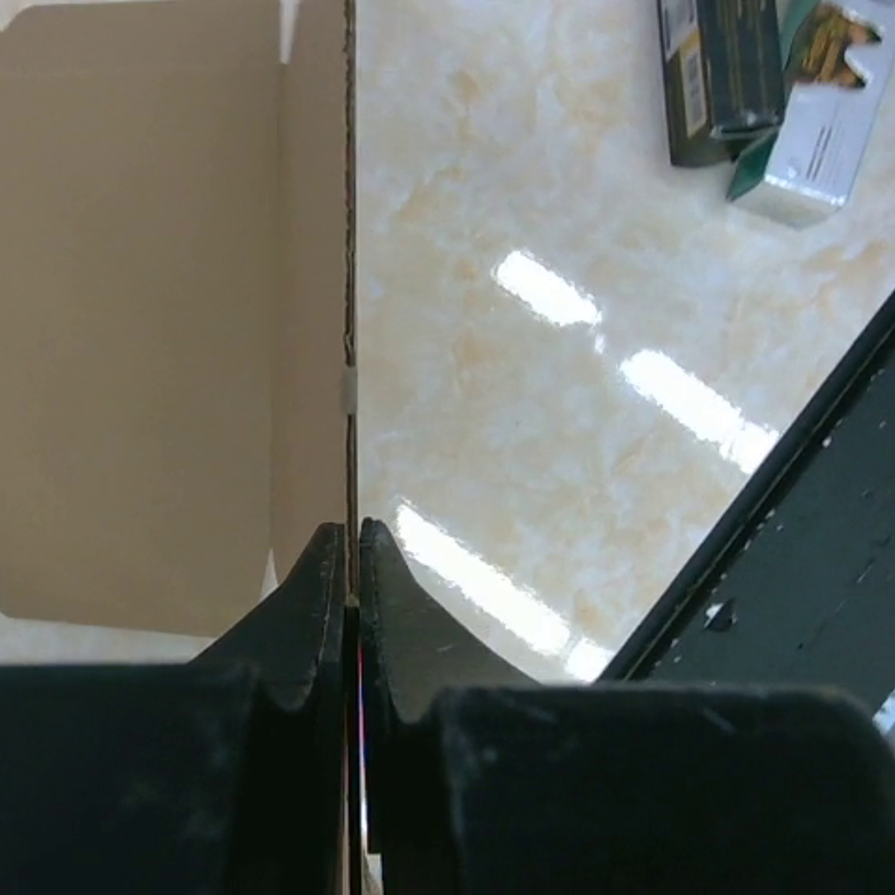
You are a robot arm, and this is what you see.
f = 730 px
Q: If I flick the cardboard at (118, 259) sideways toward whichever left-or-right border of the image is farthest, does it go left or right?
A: right
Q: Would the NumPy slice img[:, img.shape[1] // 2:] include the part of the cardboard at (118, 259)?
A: no
